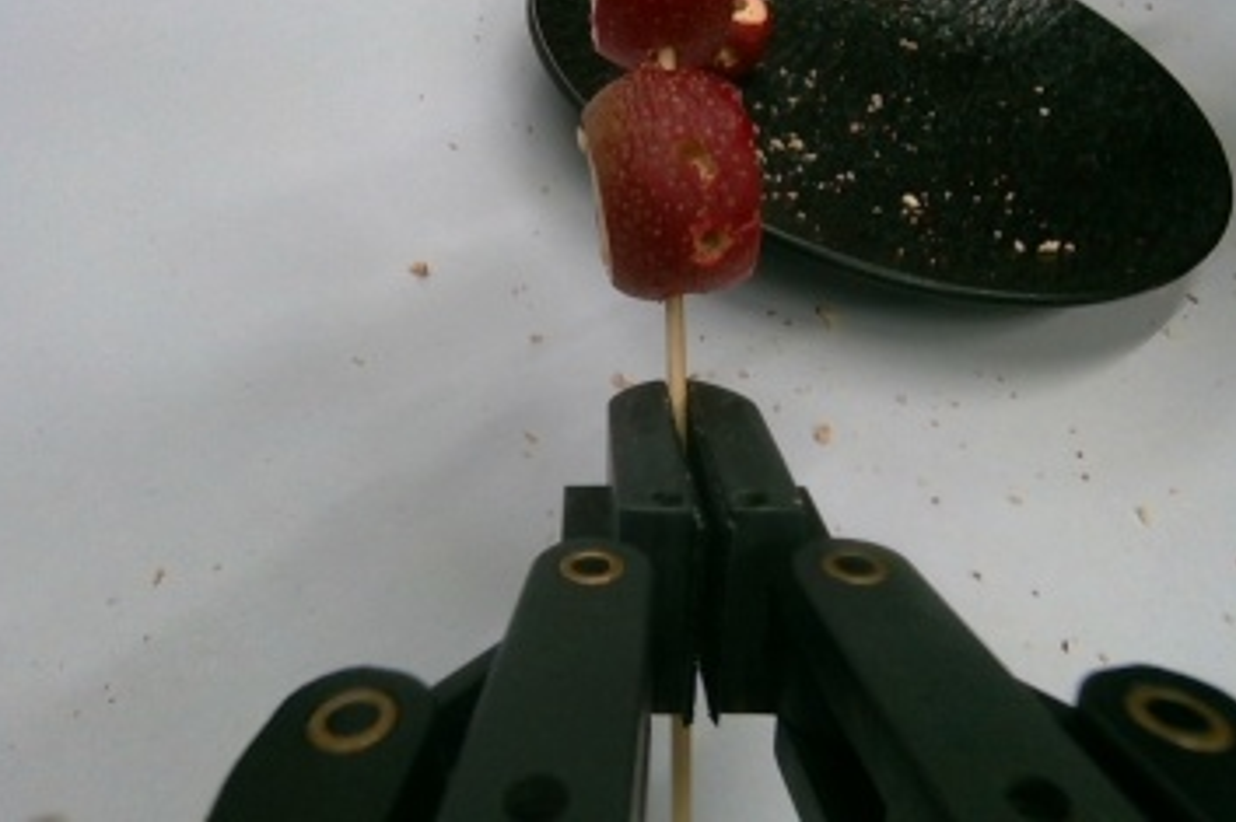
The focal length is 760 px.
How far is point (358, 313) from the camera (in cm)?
16.5
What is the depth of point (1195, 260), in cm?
18.6
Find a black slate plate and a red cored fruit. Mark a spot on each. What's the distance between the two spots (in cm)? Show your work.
Black slate plate: at (999, 166), depth ≈ 22.2 cm
Red cored fruit: at (663, 124), depth ≈ 7.7 cm
Gap in the image plane ≈ 11.9 cm
Depth gap = 22.2 − 7.7 = 14.5 cm
Total distance = √(gap in the image plane² + depth gap²) = √(11.9² + 14.5²) = 18.8 cm
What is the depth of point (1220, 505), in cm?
17.0
